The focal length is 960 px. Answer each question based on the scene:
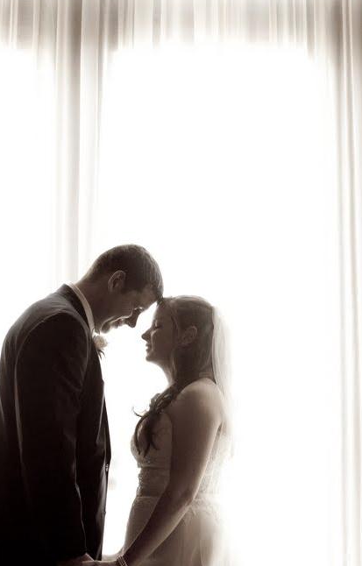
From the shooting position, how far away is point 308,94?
3.02 meters

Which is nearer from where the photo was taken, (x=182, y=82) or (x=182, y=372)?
(x=182, y=372)

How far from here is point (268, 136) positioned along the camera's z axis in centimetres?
297

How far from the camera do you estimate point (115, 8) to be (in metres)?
3.02

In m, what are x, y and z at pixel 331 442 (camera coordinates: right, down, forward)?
(0.45, 0.47, 2.82)

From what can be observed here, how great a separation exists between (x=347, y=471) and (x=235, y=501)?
17.2 inches

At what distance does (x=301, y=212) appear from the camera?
2.93m

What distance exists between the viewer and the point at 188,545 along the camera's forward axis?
89.7 inches

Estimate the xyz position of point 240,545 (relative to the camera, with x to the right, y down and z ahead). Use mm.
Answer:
(148, 652, 2341)

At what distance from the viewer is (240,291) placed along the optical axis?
283 centimetres

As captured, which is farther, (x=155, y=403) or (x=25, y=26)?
(x=25, y=26)

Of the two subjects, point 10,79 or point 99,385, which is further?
point 10,79

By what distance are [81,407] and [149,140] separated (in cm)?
93

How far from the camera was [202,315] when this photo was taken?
8.04ft

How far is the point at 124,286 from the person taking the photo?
8.03 feet

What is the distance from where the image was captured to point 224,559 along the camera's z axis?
7.47 feet

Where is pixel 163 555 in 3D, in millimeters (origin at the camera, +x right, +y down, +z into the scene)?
(-43, 665, 2290)

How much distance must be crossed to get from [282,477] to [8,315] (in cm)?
94

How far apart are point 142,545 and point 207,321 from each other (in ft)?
1.91

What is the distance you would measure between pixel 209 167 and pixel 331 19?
0.63 m

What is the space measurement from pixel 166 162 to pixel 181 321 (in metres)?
0.65
